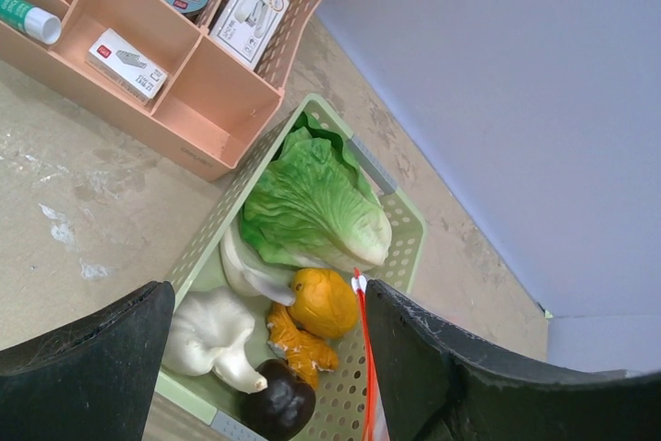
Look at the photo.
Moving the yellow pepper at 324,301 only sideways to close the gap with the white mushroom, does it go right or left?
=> Left
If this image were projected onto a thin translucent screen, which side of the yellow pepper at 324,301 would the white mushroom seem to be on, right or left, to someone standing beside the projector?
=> Left
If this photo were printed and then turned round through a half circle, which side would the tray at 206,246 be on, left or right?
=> Right
